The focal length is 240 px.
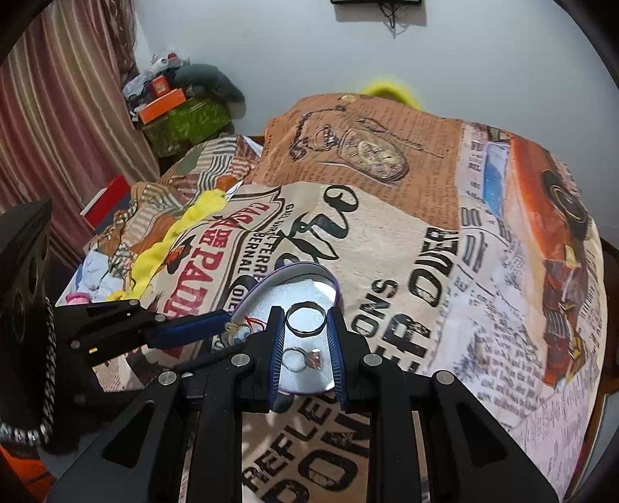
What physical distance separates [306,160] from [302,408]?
334mm

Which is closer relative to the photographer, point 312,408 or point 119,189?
point 312,408

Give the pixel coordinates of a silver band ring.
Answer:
(306, 318)

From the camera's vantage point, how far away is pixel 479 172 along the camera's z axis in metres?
0.365

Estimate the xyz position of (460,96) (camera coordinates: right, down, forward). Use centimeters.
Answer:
(73.7, -74.1, 73.4)

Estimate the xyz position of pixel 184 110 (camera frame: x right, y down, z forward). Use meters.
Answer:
(-0.686, -0.856, 1.089)

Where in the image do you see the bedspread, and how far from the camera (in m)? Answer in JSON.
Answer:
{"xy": [406, 252], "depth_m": 0.232}

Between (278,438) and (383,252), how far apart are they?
19.8cm

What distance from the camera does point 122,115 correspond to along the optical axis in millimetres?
1061

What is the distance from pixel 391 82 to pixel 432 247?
3.542 ft

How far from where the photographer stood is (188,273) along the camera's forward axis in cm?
23.3

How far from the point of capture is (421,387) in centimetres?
6.5

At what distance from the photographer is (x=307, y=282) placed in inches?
7.64

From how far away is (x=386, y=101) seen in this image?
46.1cm

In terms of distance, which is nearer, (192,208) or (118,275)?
(192,208)

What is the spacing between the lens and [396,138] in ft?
1.367

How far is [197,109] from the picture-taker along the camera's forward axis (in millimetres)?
1161

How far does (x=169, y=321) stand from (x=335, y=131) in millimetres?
403

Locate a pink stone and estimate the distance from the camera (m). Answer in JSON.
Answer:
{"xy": [304, 359], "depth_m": 0.163}

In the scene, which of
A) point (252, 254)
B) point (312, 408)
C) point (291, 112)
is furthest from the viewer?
point (291, 112)
